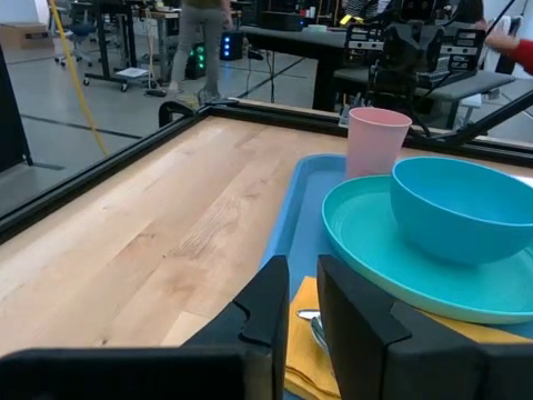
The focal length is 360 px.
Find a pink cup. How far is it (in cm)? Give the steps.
Location: (379, 126)
Endpoints: (348, 142), (400, 145)
Size in pixels = √((400 − 348)² + (145 − 142)²) = 52 px
Real size ≈ 6.7 cm
Distance from the camera = focal length × real size ÷ size in pixels = 360 × 6.7 ÷ 52 = 46.4 cm
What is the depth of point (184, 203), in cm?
47.0
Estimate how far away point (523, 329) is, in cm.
31.3
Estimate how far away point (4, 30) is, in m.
4.786
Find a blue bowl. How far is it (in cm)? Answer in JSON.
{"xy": [485, 201], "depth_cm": 40.2}
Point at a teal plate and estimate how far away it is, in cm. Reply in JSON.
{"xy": [512, 290], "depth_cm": 34.7}
